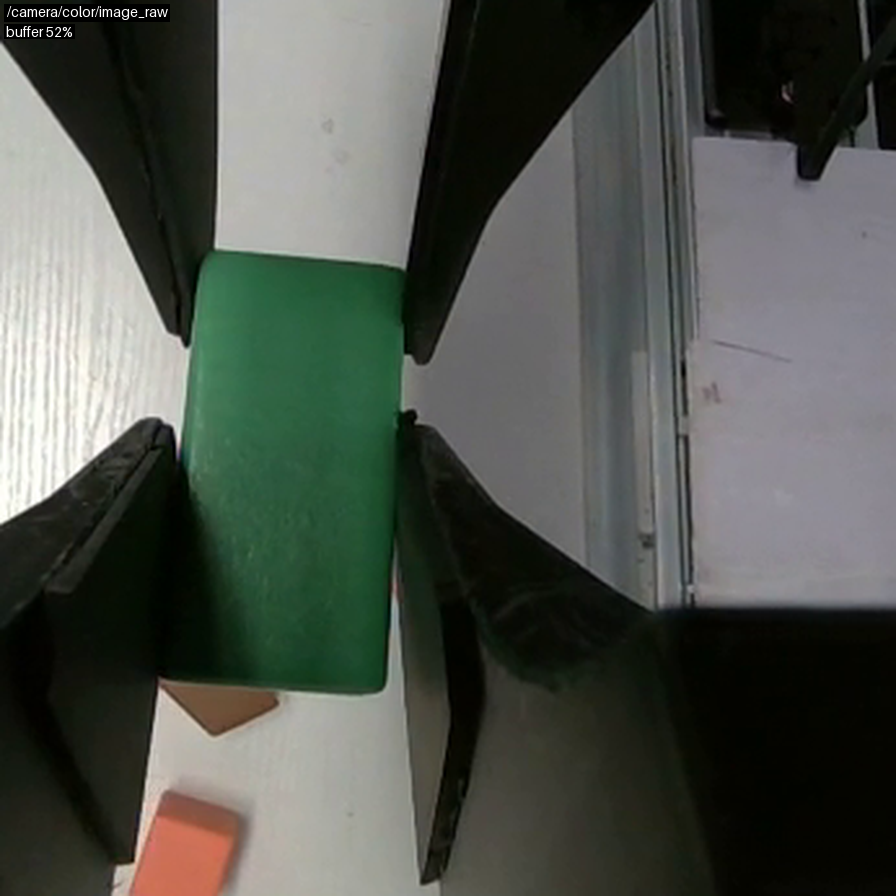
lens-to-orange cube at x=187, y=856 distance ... 35 centimeters
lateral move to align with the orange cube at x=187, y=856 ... Left 4 centimeters
